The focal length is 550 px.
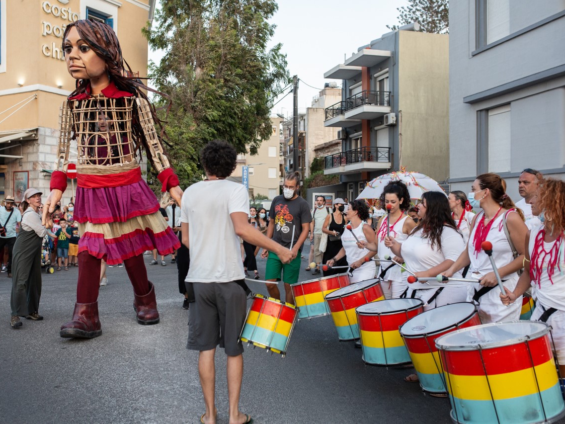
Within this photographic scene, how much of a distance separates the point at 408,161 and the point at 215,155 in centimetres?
2428

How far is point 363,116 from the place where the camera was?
28620 mm

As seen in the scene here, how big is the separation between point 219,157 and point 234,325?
45.7 inches

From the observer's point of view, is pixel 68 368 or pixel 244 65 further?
pixel 244 65

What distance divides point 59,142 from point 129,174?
2.74 feet

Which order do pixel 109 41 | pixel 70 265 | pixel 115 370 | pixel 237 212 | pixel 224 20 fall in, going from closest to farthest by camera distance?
1. pixel 237 212
2. pixel 115 370
3. pixel 109 41
4. pixel 70 265
5. pixel 224 20

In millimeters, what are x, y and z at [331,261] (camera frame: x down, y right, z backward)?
(609, 597, -6766)

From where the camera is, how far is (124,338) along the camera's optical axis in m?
5.79

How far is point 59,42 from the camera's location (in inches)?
701

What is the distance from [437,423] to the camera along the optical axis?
3811 millimetres

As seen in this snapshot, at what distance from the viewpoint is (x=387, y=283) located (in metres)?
5.80

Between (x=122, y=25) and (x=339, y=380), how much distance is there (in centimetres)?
1862

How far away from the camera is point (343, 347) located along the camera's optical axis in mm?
5880

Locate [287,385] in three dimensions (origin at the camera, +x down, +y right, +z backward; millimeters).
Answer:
(1439, 41, -4575)

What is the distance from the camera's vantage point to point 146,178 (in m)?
20.9

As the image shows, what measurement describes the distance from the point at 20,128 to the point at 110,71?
1361cm

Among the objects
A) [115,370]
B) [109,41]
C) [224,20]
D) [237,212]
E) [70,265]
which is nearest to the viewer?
[237,212]

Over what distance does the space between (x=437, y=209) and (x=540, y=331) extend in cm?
210

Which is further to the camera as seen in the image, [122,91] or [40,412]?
[122,91]

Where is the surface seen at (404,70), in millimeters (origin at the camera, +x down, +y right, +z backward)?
(-6884, 5962, -26971)

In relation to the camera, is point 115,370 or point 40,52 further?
point 40,52

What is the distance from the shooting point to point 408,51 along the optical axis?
88.7ft

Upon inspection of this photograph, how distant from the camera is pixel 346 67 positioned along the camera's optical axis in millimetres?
29172
